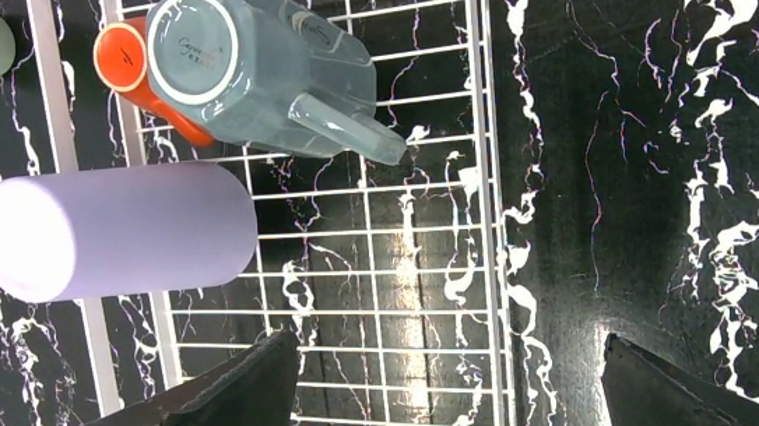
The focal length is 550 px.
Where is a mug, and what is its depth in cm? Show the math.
Pixel: (253, 71)
Edges: (263, 148), (291, 1)
Size in the image = sqrt((291 - 263)^2 + (148 - 1)^2) = 150 px
True size: about 7.1 cm
Distance = focal length * true size / size in the image = 550 * 7.1 / 150 = 26.0 cm
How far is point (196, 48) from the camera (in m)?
0.24
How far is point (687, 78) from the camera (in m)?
0.33
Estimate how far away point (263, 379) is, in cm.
12.4
